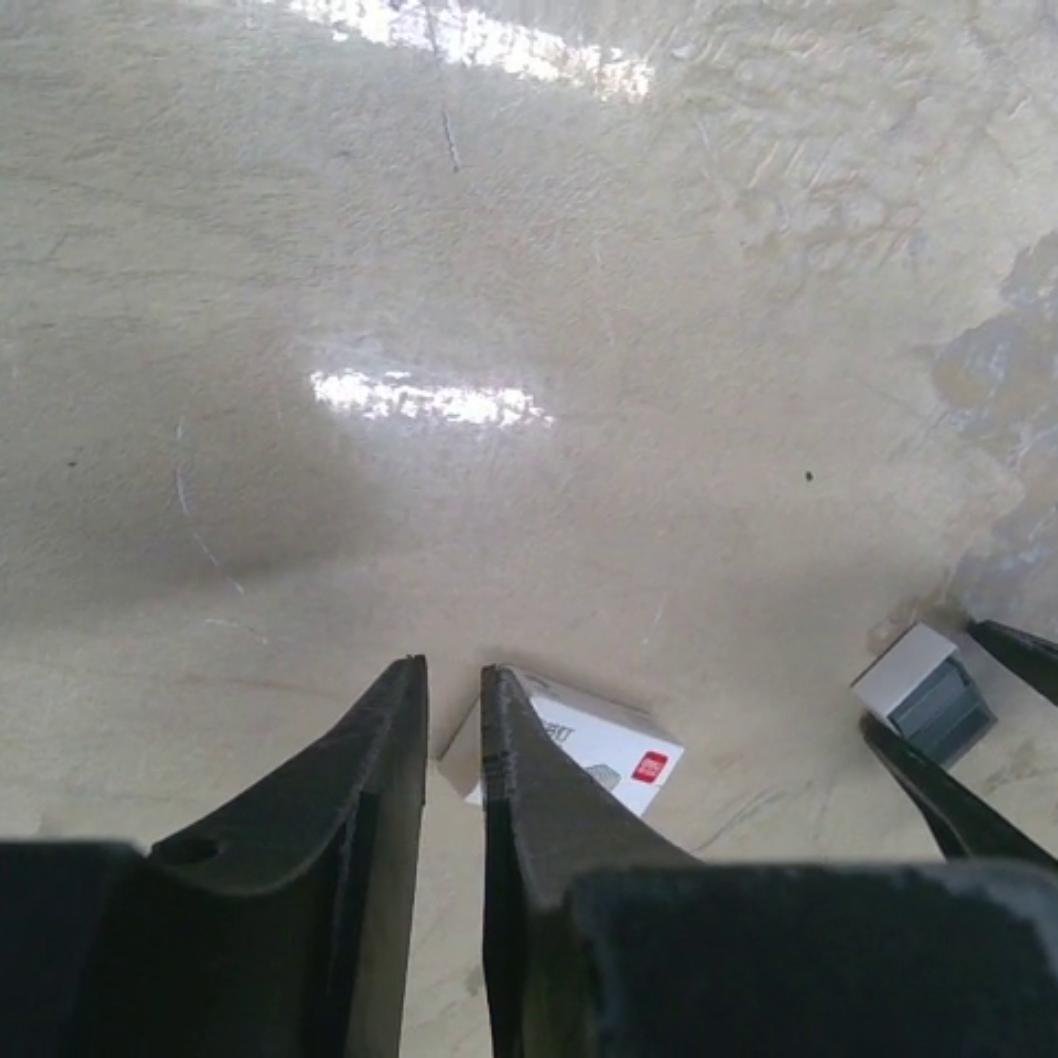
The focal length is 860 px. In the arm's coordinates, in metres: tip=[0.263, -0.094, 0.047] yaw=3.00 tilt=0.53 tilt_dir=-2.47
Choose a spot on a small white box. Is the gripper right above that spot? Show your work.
Small white box: at (607, 737)
Where the gripper would land: (393, 578)
Error right in the image ≈ 0.047 m
Error up in the image ≈ -0.046 m
Image right, in the arm's axes = (cos(yaw), sin(yaw)) = (cos(3.00), sin(3.00)) = (-0.990, 0.141)
Image up, in the arm's axes = (-sin(yaw), cos(yaw)) = (-0.141, -0.990)
Move = error right · image right + error up · image up = 0.047 · (-0.990, 0.141) + (-0.046) · (-0.141, -0.990) = (-0.040, 0.052) m
Target = tip + move = (0.263, -0.094) + (-0.040, 0.052) = (0.223, -0.042) m
Length of the move = √((-0.040)² + 0.052²) = 0.066 m
Lined up (within 0.02 m)? 0.066 ≥ 0.02, so no
